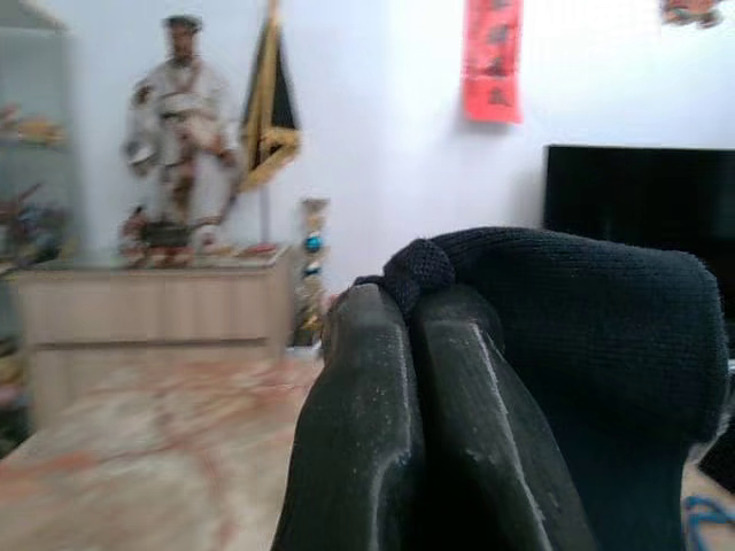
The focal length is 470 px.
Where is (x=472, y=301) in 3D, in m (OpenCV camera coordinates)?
(0.020, 0.006, 0.091)

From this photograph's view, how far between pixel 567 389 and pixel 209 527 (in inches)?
18.13

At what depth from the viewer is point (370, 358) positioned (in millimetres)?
67

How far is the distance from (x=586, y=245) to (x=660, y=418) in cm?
3.9

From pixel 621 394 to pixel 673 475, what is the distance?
0.03m

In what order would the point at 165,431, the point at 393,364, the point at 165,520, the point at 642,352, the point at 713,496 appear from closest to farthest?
the point at 393,364 → the point at 642,352 → the point at 165,520 → the point at 713,496 → the point at 165,431

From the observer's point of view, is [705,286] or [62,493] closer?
[705,286]

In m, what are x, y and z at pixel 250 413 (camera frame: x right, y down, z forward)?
(-0.180, 0.213, 0.696)

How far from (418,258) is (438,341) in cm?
2.6

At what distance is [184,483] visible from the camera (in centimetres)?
51.8

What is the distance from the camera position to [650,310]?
0.303 ft

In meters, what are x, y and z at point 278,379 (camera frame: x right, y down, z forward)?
(-0.166, 0.193, 0.839)

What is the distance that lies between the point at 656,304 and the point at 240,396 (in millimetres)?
746

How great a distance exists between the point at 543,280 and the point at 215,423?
0.66m

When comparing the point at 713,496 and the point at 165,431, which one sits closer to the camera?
the point at 713,496

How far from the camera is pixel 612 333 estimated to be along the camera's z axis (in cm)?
9.3

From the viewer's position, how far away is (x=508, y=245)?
9.8cm

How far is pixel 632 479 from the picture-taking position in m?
0.10

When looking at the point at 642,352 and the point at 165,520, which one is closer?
the point at 642,352

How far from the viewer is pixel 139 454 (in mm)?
577

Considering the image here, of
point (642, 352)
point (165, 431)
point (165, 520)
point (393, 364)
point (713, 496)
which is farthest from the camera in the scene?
point (165, 431)

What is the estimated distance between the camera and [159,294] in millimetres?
1029

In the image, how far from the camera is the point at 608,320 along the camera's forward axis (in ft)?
0.31
